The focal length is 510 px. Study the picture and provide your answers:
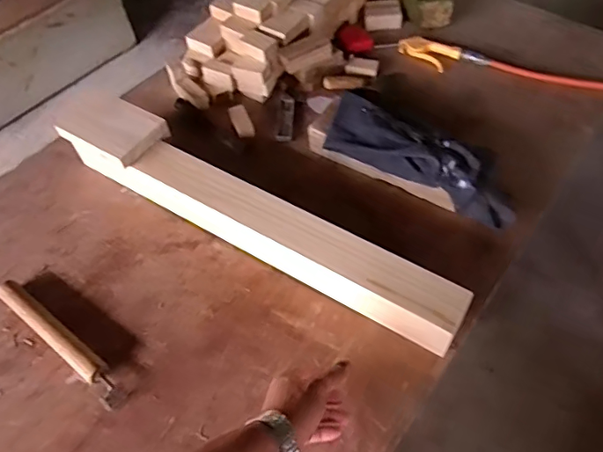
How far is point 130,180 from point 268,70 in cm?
35.4

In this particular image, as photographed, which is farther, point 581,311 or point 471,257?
point 581,311

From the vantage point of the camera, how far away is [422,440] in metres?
1.33

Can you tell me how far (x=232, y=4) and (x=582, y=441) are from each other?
4.620 ft

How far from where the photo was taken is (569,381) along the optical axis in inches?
56.81

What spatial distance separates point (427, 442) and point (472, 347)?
350 mm

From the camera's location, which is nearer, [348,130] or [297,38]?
[348,130]

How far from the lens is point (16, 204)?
37.12 inches

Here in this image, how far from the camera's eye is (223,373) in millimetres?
731

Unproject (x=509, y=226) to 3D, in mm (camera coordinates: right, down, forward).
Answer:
(334, 1, 792)

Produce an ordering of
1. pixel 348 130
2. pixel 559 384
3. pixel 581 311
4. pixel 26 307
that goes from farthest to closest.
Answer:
pixel 581 311, pixel 559 384, pixel 348 130, pixel 26 307

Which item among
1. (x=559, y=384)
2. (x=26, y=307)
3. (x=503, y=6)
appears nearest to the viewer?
(x=26, y=307)

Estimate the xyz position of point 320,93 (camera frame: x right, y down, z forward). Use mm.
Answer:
(42, -279, 1065)

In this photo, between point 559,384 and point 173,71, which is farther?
point 559,384

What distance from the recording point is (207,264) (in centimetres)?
85.0

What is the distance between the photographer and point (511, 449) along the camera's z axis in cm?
136.2

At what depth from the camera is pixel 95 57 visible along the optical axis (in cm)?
240.9

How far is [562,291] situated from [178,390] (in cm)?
150.2

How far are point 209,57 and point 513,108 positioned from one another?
646 mm

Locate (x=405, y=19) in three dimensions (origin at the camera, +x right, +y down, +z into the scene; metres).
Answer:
(0.253, -0.502, 1.216)

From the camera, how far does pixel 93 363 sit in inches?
29.09

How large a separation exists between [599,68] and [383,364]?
86.8 centimetres

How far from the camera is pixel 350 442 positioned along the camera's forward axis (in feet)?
2.15
